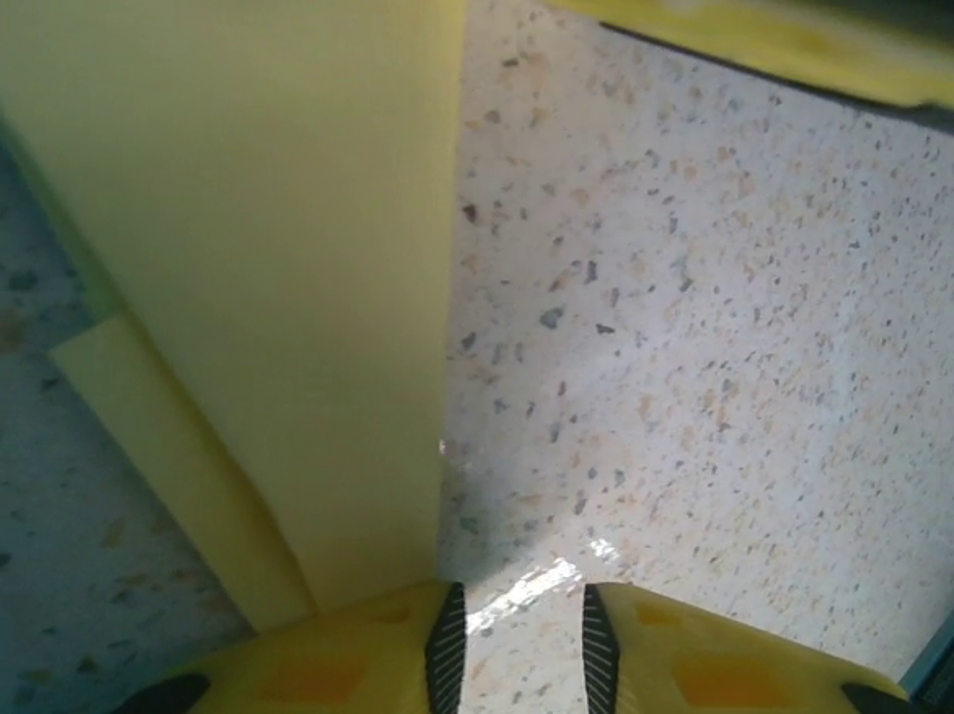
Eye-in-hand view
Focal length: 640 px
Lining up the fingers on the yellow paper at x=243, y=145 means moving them 27 mm to the left and 65 mm up.
